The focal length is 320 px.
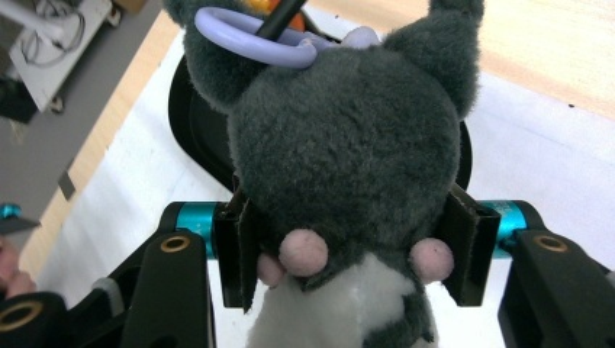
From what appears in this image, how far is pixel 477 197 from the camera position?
0.709 ft

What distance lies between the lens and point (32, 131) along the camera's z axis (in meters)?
1.731

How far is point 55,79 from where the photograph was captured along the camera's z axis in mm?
1570

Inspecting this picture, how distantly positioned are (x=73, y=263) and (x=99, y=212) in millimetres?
73

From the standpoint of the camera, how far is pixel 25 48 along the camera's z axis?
176.9 centimetres

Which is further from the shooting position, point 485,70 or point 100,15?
point 100,15

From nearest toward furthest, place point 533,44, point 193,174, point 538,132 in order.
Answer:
1. point 538,132
2. point 533,44
3. point 193,174

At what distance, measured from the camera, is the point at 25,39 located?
1789 millimetres

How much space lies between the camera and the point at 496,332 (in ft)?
0.644

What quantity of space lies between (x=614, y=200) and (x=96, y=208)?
0.491 m

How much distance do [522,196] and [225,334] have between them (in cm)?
26.0

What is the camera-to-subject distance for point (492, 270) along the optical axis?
8.03 inches

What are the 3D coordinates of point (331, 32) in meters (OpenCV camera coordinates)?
(0.023, -0.133, 0.297)

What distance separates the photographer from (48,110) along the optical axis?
1702mm

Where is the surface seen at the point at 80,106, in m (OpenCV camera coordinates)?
(-1.146, -0.339, 1.582)

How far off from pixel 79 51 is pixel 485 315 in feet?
6.358

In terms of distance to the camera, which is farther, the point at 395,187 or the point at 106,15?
the point at 106,15

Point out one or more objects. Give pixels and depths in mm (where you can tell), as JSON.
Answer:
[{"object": "thin black rod", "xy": [280, 16], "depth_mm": 63}, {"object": "grey plush toy", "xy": [356, 145], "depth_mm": 53}, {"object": "lilac ring", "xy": [250, 35]}]
